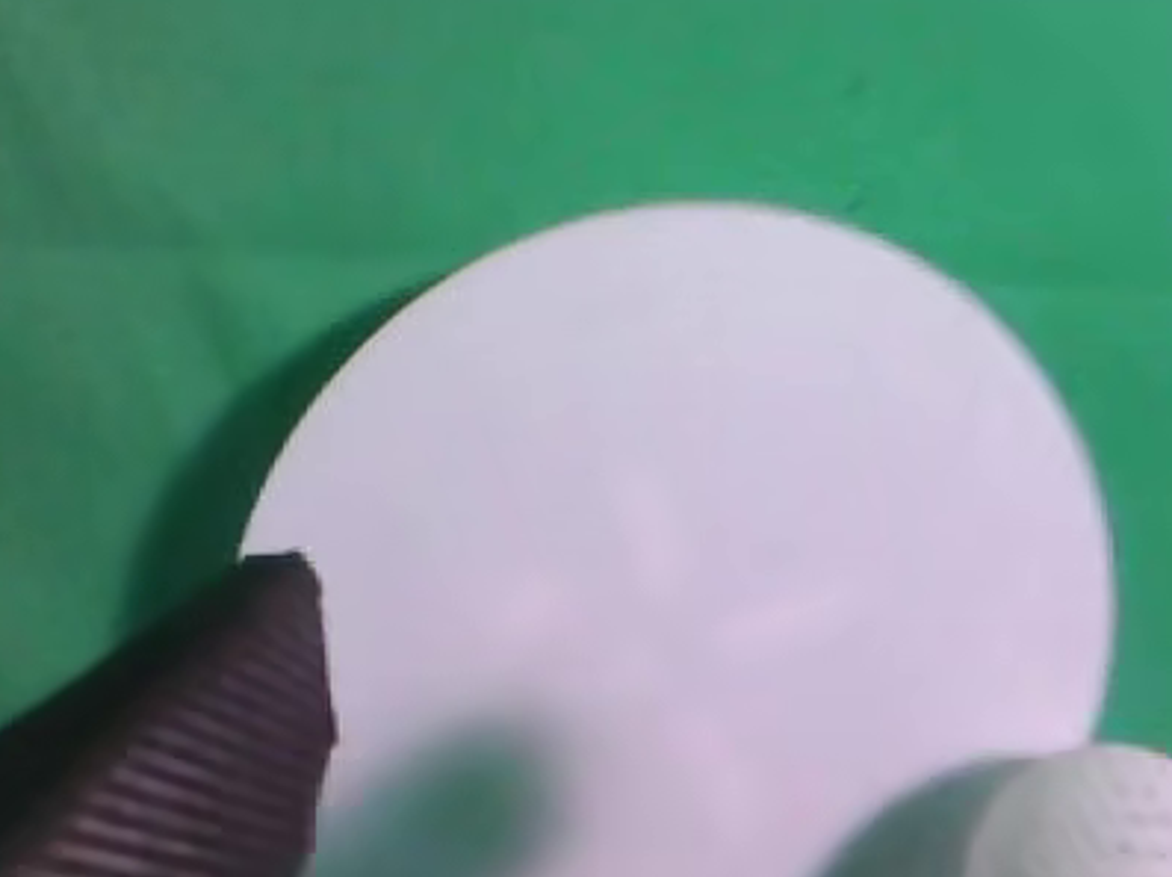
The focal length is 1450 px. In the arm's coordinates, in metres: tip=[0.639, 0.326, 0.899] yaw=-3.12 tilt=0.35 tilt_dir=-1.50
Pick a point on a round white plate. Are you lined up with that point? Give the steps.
Round white plate: pixel (686, 600)
Spot straight below the gripper: (818, 507)
Offset right in the picture ≈ -0.018 m
Offset up in the picture ≈ -0.013 m
Picture right, in the arm's axes = (cos(yaw), sin(yaw)) = (cos(-3.12), sin(-3.12)) = (-1.000, -0.022)
Picture up, in the arm's axes = (-sin(yaw), cos(yaw)) = (0.022, -1.000)
Move = offset right × picture right + offset up × picture up = -0.018 × (-1.000, -0.022) + (-0.013) × (0.022, -1.000) = (0.018, 0.013) m
Goal = tip + move = (0.639, 0.326) + (0.018, 0.013) = (0.657, 0.339) m
Length of the move = √(0.018² + 0.013²) = 0.022 m
Lined up (within 0.02 m)? 0.022 ≥ 0.02, so no
